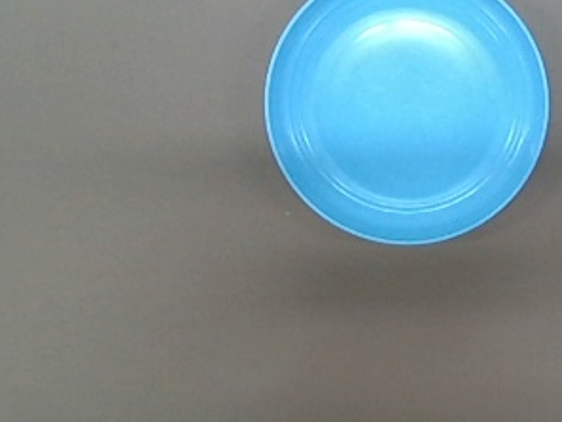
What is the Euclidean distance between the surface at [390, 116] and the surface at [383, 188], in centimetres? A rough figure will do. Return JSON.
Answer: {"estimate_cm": 5}
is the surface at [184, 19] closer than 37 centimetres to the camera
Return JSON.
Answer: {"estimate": false}
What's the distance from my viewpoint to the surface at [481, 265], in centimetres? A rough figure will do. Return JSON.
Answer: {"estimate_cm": 54}
